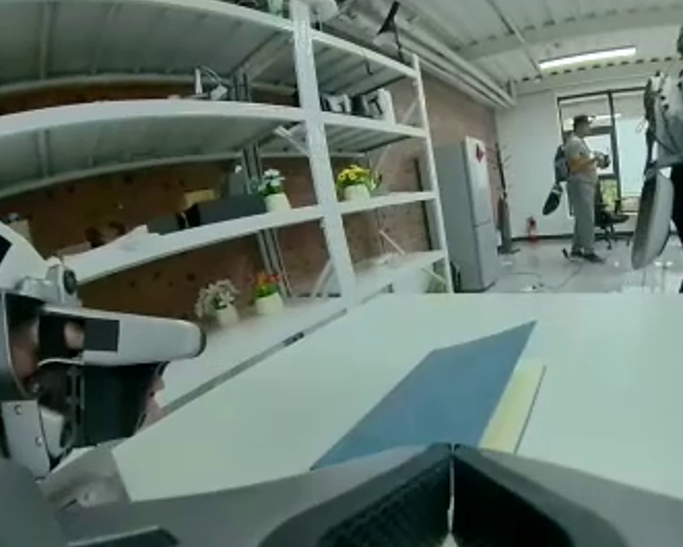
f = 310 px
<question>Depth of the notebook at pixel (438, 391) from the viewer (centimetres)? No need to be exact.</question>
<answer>Around 29 centimetres.</answer>
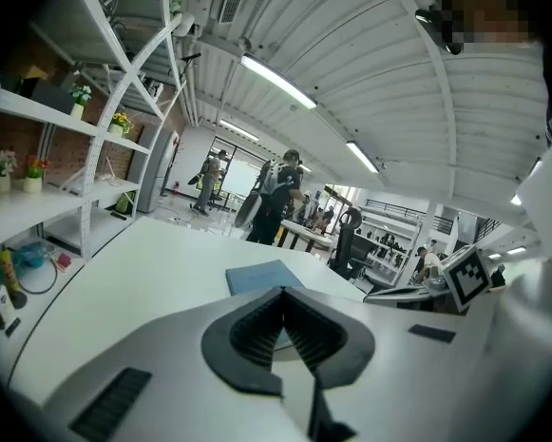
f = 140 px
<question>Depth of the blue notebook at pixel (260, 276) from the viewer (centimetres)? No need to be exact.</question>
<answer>Around 33 centimetres.</answer>
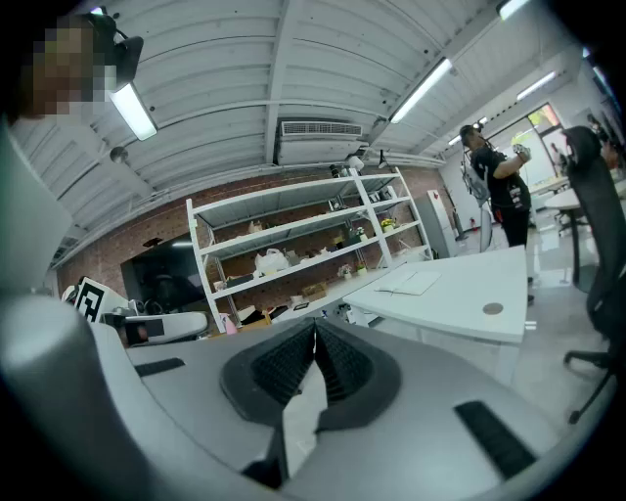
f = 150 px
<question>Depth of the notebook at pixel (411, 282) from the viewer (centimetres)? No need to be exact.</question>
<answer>Around 66 centimetres.</answer>
